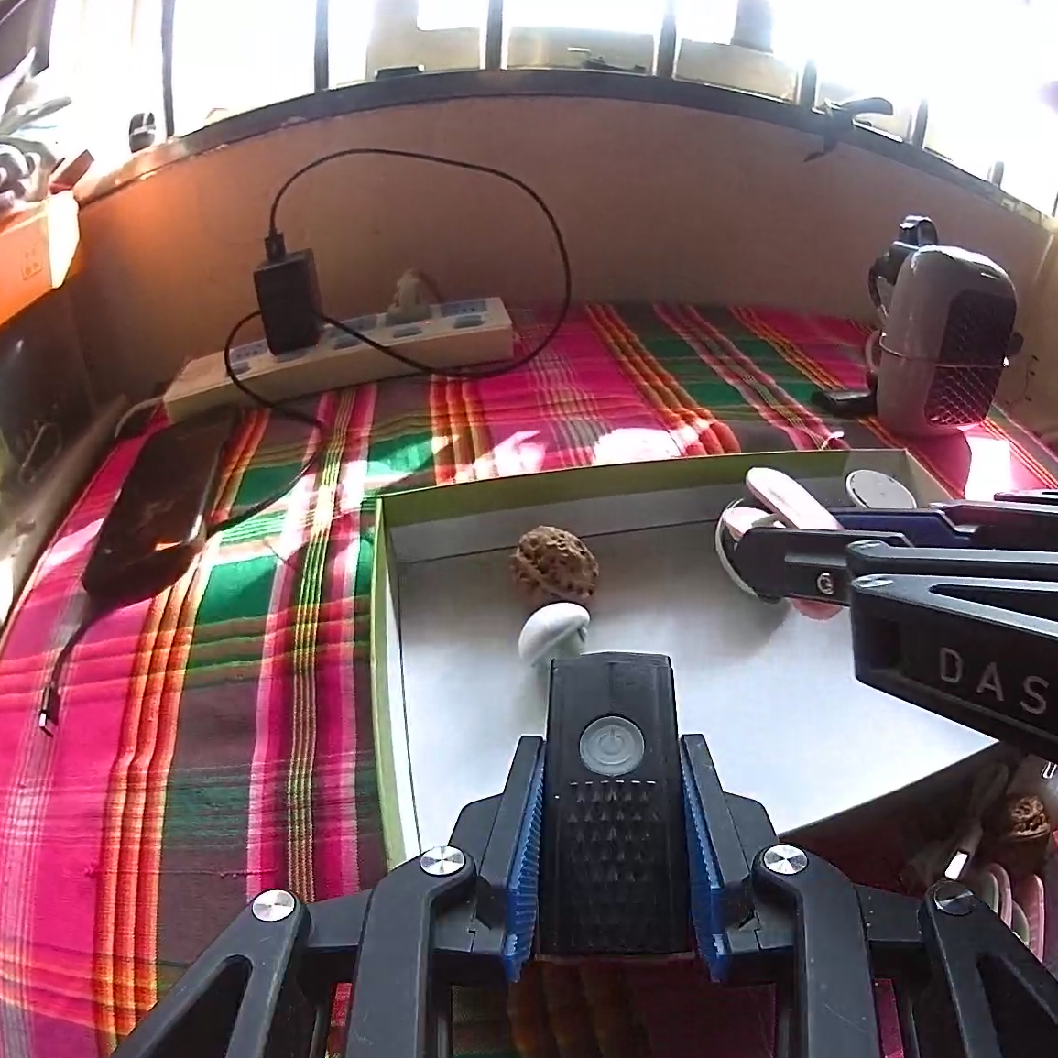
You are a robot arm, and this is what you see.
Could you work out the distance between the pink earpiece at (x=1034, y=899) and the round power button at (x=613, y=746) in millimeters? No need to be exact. approx. 149 millimeters
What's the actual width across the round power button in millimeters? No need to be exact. approx. 13 millimeters
